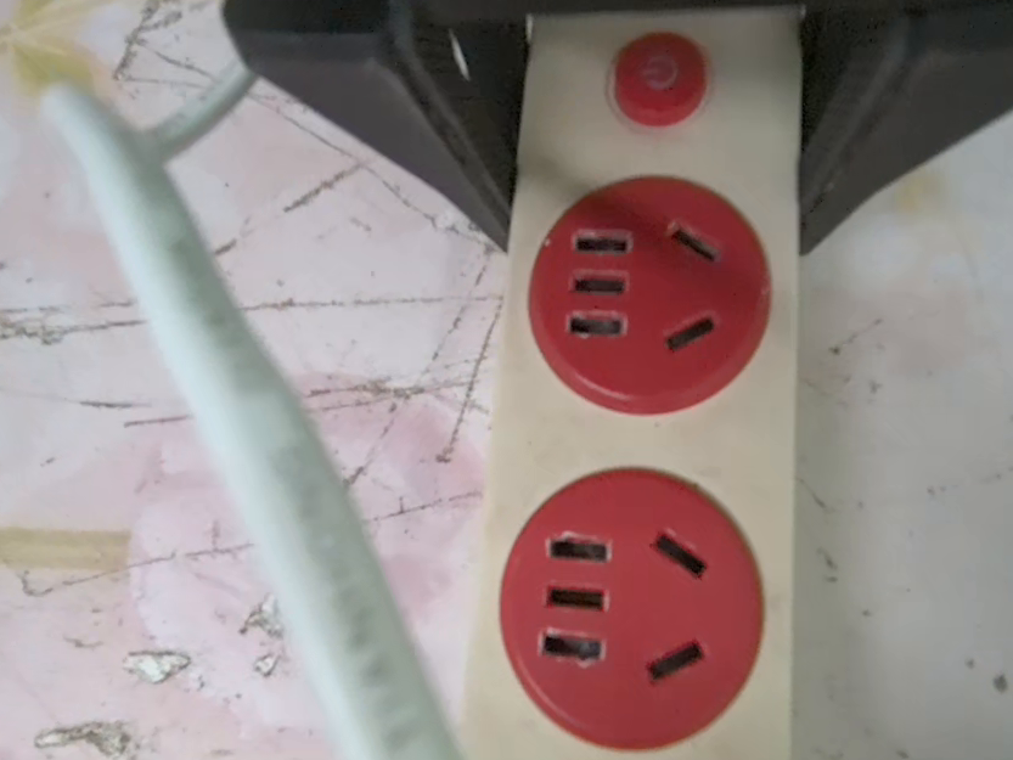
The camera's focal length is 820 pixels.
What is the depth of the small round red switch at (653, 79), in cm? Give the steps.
Actual span: about 1.6 cm
Endpoints: (612, 79), (708, 79)
Span in the image = 708 - 612 = 96 px
Distance from the camera = focal length * actual span / span in the image = 820 * 1.6 / 96 = 13.7 cm
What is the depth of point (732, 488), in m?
0.116
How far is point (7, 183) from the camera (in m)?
0.188
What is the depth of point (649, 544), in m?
0.114
